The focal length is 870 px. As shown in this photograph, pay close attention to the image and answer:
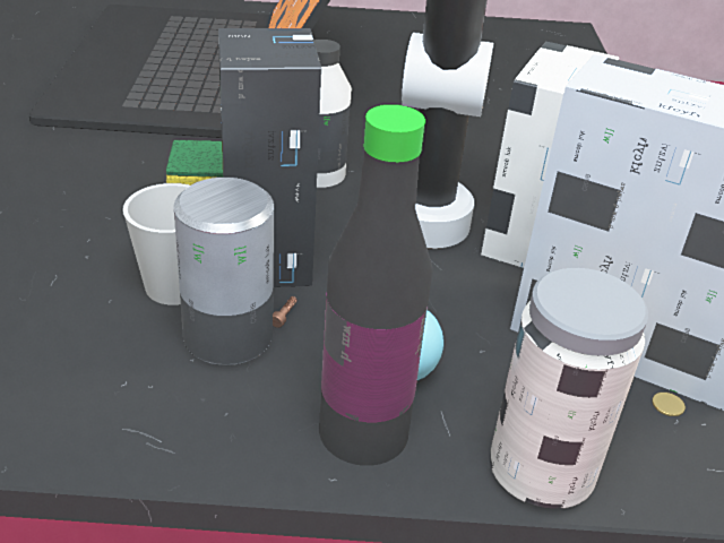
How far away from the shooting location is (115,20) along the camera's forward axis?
1094 millimetres

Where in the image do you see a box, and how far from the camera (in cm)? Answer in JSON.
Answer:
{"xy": [678, 212], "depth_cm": 56.2}

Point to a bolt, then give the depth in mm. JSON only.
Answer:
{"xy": [283, 312], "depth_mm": 661}

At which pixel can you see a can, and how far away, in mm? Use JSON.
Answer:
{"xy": [225, 269], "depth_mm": 566}

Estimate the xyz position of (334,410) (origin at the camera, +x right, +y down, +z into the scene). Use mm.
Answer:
(-17, 86, 540)

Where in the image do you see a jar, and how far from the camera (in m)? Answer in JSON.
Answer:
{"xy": [567, 385], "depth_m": 0.474}

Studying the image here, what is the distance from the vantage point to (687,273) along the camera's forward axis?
0.580 meters

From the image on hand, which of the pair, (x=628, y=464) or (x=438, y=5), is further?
(x=438, y=5)

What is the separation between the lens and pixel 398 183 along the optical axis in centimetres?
45.0

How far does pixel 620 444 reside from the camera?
58.9 centimetres

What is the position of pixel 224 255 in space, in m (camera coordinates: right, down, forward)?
(-0.089, -0.011, 0.559)

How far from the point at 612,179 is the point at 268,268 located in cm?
23.5

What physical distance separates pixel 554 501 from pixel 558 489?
1.2 cm

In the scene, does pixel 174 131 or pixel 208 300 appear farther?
pixel 174 131

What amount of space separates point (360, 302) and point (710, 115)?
0.803 feet

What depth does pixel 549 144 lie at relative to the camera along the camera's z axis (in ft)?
2.206

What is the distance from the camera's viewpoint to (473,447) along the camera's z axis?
0.577 meters

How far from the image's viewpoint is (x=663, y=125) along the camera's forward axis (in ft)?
1.763

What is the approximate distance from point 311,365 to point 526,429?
18.1cm

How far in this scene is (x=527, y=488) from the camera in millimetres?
529
